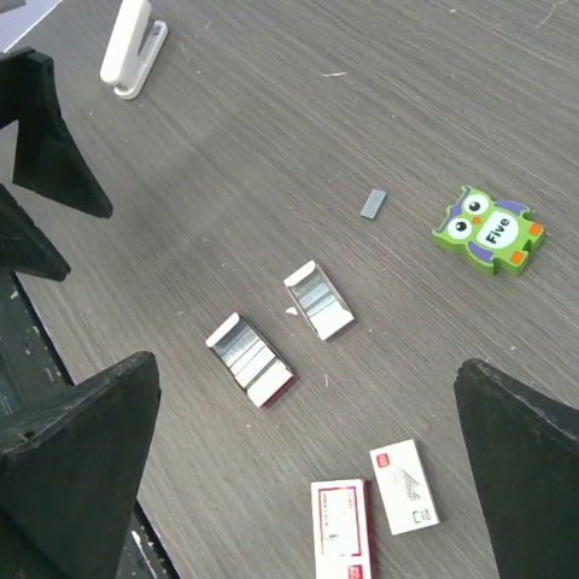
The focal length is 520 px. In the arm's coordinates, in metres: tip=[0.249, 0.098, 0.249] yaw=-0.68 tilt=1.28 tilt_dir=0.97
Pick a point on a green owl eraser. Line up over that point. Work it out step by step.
Green owl eraser: at (487, 229)
Where the gripper would land: (397, 445)
Offset right in the image ≈ 0.077 m
Offset up in the image ≈ 0.150 m
Image right, in the arm's axes = (cos(yaw), sin(yaw)) = (cos(-0.68), sin(-0.68)) = (0.778, -0.629)
Image up, in the arm's axes = (-sin(yaw), cos(yaw)) = (0.629, 0.778)
Move = offset right × image right + offset up × image up = 0.077 × (0.778, -0.629) + 0.150 × (0.629, 0.778) = (0.154, 0.068) m
Target = tip + move = (0.249, 0.098) + (0.154, 0.068) = (0.403, 0.166) m
Length of the move = √(0.154² + 0.068²) = 0.168 m
Already lined up (within 0.02 m)? 0.168 ≥ 0.02, so no
